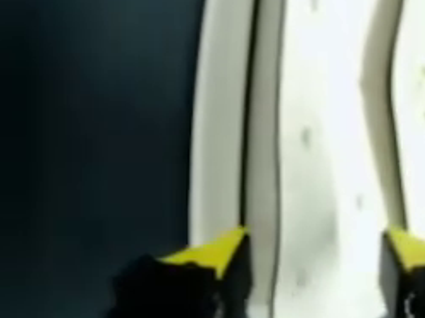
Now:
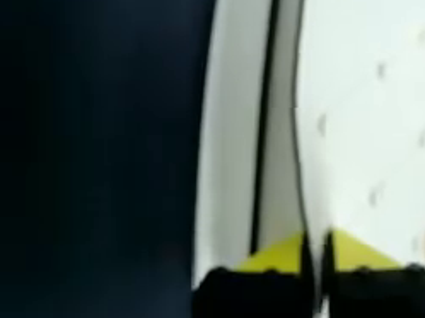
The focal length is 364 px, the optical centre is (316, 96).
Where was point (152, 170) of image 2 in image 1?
[147, 176]
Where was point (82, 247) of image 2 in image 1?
[84, 245]
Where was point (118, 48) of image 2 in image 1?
[115, 68]
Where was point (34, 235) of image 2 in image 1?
[41, 234]
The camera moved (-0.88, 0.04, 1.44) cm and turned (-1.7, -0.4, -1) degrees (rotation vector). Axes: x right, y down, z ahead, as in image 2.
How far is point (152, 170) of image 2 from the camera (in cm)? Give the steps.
In image 1: (147, 176)
Lens distortion: too large to triangulate
Estimated depth ≈ 12.0 cm
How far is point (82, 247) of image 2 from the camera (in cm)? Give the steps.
In image 1: (84, 245)
Lens distortion: too large to triangulate
Estimated depth ≈ 9.8 cm
